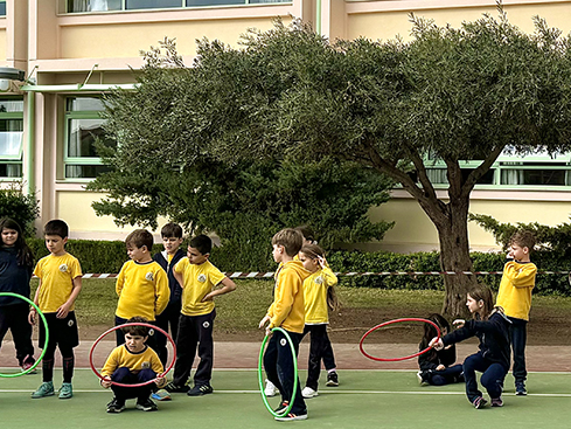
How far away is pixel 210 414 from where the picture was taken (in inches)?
406

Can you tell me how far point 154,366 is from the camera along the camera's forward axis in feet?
35.2

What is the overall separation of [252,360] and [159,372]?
9.53 ft

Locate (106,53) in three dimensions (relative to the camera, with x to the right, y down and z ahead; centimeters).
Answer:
(-400, -365, 2667)

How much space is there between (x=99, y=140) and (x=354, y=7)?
620 cm

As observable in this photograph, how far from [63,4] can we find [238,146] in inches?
548

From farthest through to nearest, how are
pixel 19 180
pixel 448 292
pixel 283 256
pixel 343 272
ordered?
pixel 19 180
pixel 343 272
pixel 448 292
pixel 283 256

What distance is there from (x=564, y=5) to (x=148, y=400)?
1416cm

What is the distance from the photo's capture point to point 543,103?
13451mm

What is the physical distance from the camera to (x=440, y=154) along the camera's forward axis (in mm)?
14286

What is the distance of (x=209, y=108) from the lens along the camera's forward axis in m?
15.0

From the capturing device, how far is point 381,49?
47.9ft

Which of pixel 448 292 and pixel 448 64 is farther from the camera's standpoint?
pixel 448 292

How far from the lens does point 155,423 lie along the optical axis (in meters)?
9.91

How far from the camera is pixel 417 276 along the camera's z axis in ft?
67.9

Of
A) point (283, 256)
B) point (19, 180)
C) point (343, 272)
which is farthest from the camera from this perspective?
point (19, 180)

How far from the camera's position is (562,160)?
72.0 feet

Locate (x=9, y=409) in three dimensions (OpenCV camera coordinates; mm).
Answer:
(-2447, 1744, 10789)

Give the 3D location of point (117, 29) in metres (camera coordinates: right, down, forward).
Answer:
(-3.75, -4.16, 26.52)

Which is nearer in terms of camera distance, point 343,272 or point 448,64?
point 448,64

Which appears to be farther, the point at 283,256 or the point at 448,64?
the point at 448,64

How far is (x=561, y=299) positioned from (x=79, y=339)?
8070mm

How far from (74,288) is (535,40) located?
661 cm
